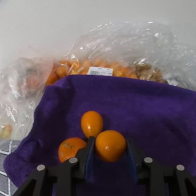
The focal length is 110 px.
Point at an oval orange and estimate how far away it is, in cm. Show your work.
Location: (91, 123)
Edge pixels: (80, 125), (103, 122)
Apparent size = √((103 - 80)² + (125 - 122)²) = 23 px
Real size ≈ 3.1 cm
Depth = focal length × real size / apparent size = 110 × 3.1 / 23 = 14.8 cm
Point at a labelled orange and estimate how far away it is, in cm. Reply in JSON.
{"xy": [70, 148], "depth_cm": 11.5}
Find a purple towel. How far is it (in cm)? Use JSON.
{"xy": [147, 109], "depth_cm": 19.9}
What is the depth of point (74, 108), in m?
0.190
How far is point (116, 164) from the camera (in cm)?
13.3
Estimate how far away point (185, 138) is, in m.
0.158
